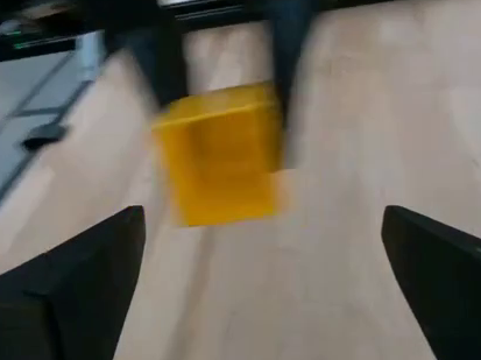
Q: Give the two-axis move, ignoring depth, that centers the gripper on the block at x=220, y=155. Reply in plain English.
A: That's 1.3 centimetres to the left and 1.8 centimetres up.
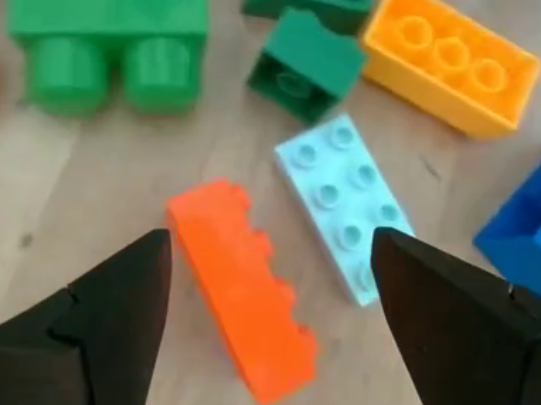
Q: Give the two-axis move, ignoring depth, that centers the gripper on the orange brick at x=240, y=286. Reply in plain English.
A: That's 0.6 centimetres to the left and 2.5 centimetres down.
